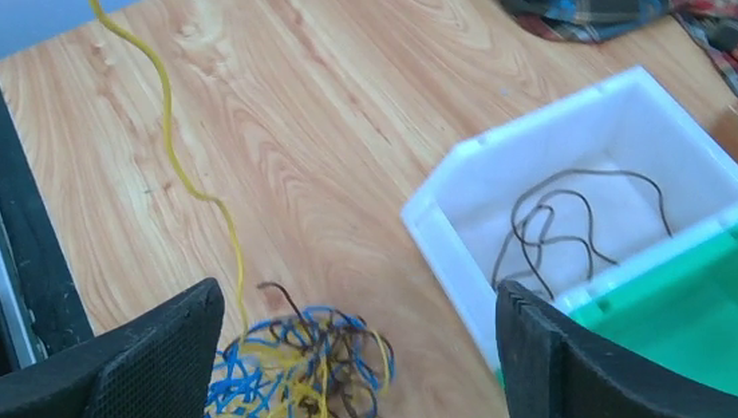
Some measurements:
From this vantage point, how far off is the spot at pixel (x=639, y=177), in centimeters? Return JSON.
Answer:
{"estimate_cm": 41}
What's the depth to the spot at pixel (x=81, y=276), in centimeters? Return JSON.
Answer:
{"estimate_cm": 41}
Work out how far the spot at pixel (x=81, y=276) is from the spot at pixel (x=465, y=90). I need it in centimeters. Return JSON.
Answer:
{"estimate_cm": 33}
